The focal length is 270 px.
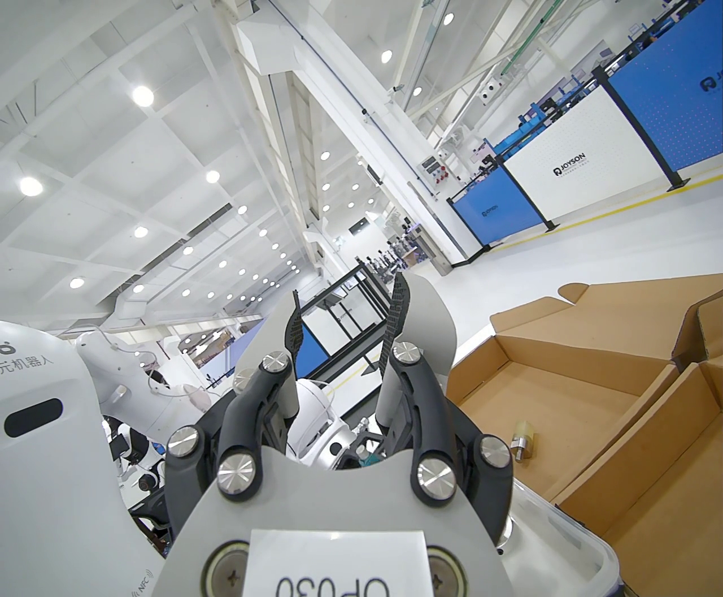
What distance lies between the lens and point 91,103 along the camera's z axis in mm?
2255

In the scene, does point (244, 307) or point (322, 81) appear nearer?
point (322, 81)

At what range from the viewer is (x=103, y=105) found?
7.684 ft

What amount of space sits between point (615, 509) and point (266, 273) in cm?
660.9

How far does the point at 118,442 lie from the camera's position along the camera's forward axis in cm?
218.3

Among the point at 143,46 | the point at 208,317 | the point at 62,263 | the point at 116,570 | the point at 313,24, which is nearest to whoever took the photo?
the point at 116,570

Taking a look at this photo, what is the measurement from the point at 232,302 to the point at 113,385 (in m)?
6.373

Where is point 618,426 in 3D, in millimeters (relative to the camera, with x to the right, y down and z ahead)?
(270, 131, 243)

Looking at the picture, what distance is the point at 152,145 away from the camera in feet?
9.823

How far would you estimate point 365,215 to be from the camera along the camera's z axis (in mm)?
5728

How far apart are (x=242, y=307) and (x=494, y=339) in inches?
257.48

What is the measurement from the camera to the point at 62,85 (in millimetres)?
1973

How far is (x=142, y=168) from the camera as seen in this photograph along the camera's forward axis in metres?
3.122

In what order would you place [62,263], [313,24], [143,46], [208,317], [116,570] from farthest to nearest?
[208,317] → [62,263] → [313,24] → [143,46] → [116,570]

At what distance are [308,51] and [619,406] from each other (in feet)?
11.992

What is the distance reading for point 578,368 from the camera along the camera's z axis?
15.47 inches

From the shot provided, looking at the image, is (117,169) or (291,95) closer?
(117,169)

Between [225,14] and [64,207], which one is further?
[64,207]

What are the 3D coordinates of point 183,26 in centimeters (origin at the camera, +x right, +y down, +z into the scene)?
(-148.6, -245.3, 228.0)

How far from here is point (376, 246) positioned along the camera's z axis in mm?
5524

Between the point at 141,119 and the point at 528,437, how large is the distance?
3.891 metres

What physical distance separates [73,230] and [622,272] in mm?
5350

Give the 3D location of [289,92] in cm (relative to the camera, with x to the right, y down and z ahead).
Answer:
(-77.9, -273.5, 358.0)
